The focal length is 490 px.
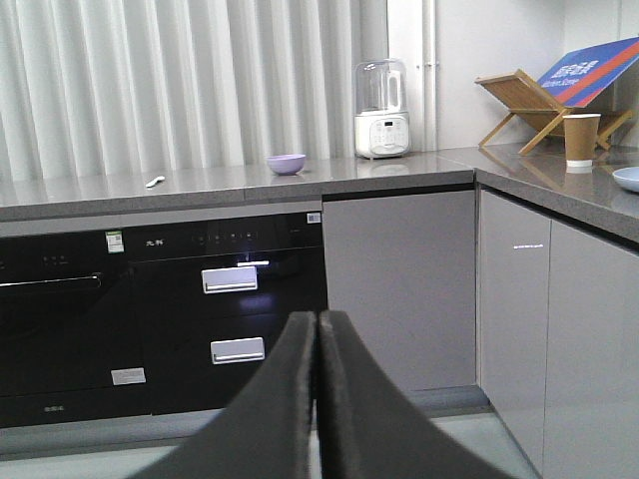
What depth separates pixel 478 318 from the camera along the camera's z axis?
1576mm

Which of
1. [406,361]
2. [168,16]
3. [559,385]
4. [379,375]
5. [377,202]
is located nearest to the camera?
[379,375]

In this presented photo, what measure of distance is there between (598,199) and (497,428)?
0.946m

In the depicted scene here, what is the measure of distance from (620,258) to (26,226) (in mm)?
1479

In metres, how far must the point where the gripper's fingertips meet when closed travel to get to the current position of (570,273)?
1.019

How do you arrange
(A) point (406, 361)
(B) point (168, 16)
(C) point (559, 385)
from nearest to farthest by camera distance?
(C) point (559, 385), (A) point (406, 361), (B) point (168, 16)

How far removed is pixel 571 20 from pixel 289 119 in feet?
3.834

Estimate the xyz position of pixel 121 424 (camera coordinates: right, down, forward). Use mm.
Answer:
(-647, 650, 1615)

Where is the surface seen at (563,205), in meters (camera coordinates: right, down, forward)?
(0.488, -0.038, 1.010)

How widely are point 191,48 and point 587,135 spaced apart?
4.701ft

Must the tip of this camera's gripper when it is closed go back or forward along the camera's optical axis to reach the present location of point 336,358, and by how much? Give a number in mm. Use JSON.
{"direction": "back", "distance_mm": 28}

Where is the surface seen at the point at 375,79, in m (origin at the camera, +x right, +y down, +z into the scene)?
(0.207, -0.551, 1.894)

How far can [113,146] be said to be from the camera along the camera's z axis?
2037 mm

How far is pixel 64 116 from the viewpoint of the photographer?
203.0 cm

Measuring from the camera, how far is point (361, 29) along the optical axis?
201.6 centimetres

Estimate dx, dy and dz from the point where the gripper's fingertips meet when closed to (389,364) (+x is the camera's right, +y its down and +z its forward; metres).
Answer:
(0.221, 0.428, 1.494)

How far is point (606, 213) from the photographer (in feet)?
2.886

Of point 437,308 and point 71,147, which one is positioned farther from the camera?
point 71,147

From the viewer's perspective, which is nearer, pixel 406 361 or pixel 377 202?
pixel 377 202

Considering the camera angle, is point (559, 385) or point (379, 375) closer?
point (379, 375)

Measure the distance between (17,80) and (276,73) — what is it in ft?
3.395

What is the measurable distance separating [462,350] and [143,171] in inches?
55.54

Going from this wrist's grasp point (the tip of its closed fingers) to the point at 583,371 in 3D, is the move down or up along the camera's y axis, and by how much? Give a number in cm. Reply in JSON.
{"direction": "down", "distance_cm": 26.3}

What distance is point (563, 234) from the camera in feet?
3.345

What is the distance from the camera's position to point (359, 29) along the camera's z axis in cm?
200.3

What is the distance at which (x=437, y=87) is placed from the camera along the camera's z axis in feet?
6.622

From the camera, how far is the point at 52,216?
143.4 cm
